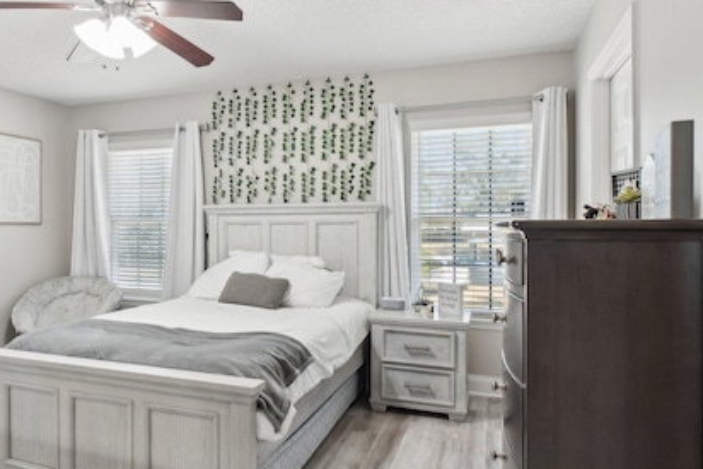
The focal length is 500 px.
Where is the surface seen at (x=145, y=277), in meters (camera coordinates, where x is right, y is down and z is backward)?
(-2.08, 0.43, -4.87)

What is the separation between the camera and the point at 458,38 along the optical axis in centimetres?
342

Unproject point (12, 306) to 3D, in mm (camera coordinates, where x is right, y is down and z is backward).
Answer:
(-3129, 660, -4347)

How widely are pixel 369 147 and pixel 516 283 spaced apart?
9.24ft

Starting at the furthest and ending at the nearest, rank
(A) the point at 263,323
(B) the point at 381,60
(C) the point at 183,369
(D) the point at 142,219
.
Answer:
(D) the point at 142,219 → (B) the point at 381,60 → (A) the point at 263,323 → (C) the point at 183,369

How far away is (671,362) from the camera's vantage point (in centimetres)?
120

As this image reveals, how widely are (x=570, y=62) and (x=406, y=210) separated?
61.7 inches

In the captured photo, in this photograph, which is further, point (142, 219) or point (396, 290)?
point (142, 219)

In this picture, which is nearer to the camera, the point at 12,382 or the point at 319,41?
the point at 12,382

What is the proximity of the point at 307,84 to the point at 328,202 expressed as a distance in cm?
103

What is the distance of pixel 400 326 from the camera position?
3.47 metres

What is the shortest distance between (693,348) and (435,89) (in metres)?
3.12

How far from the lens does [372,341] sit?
139 inches

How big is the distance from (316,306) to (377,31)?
6.23ft

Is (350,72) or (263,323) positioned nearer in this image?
(263,323)

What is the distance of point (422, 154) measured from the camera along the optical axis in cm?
407

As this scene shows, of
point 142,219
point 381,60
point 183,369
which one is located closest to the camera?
point 183,369

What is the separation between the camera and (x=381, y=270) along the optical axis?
4001 mm

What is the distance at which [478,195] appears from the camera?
13.0ft

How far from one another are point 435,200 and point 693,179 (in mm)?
2594

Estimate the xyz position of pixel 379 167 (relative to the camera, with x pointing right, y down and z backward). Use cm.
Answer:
(21, -53, -400)

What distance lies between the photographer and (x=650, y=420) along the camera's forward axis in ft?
3.94

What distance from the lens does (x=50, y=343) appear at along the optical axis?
2.34 m
